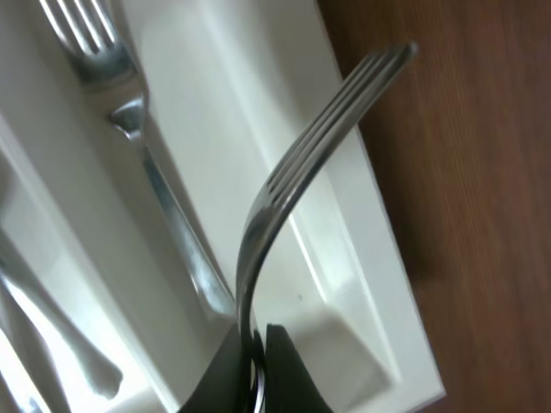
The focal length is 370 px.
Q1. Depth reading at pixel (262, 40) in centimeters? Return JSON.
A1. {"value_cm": 13.9}

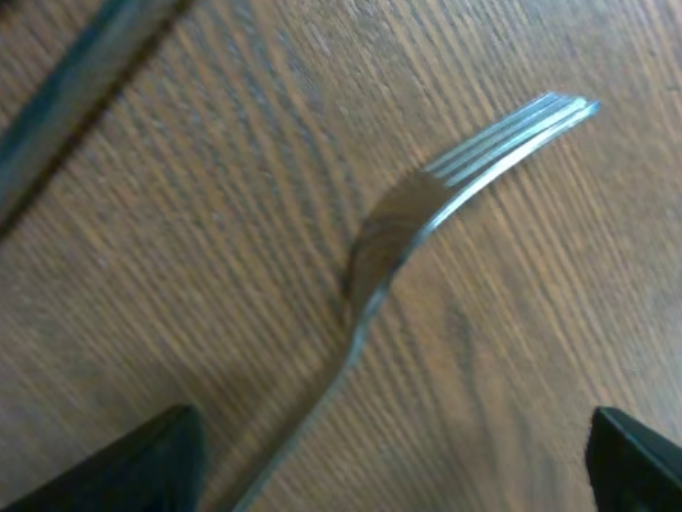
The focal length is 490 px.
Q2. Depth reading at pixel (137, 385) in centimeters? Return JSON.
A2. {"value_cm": 13.6}

